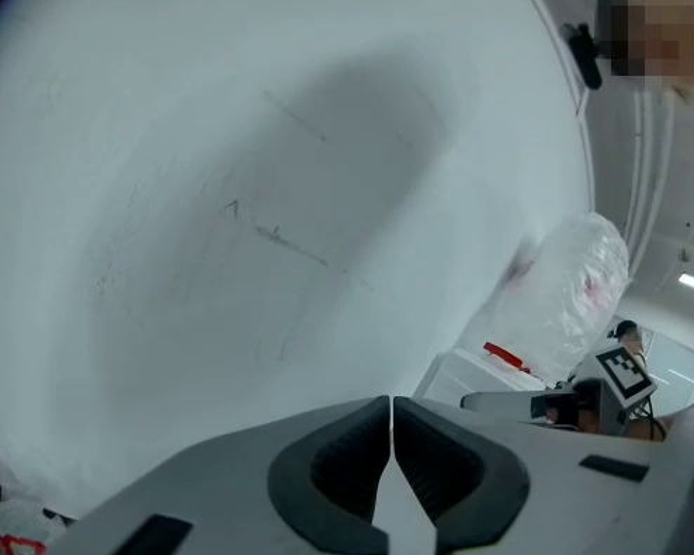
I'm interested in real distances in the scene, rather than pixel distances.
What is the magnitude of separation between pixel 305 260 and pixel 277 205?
70mm

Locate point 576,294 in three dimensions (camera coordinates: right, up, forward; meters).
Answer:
(0.495, -0.025, 0.301)

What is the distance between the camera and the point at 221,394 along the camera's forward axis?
0.248m

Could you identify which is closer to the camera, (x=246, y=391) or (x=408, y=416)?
(x=408, y=416)

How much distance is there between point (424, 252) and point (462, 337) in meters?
0.272

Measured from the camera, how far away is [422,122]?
0.265 m

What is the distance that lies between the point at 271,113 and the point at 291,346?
276 mm

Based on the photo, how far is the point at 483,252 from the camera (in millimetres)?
406

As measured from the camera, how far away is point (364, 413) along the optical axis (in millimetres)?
85

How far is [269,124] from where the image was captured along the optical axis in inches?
7.82

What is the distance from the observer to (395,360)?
1.228ft

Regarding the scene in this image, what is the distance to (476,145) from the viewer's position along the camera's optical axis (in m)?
0.318

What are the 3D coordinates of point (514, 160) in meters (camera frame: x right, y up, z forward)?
(0.380, 0.290, 0.376)

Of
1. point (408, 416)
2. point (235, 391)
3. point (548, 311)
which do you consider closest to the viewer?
point (408, 416)

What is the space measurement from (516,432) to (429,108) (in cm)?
38.3

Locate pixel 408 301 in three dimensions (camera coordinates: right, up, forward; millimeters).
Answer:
(103, -40, 347)

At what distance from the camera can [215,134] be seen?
18.1cm

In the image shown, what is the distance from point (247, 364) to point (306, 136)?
0.921ft

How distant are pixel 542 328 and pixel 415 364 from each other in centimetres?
29.5

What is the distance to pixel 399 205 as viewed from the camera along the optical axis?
29.0 cm

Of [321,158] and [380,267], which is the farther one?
[380,267]

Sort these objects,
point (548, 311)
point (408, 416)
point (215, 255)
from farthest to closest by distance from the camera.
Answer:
point (548, 311) → point (215, 255) → point (408, 416)

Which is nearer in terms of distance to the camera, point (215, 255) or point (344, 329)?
point (215, 255)
